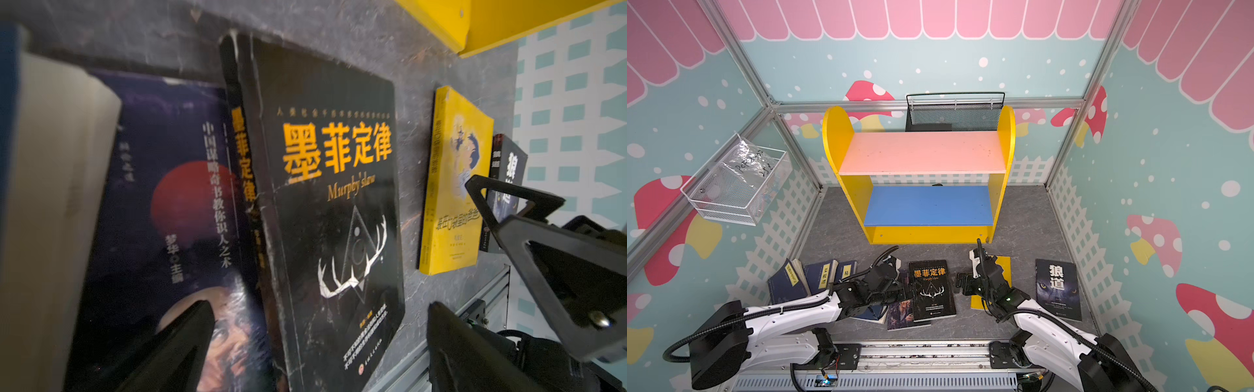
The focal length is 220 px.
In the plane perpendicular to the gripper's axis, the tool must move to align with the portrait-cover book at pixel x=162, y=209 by 7 cm left and 4 cm up.
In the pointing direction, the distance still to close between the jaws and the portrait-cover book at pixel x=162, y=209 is 2 cm.
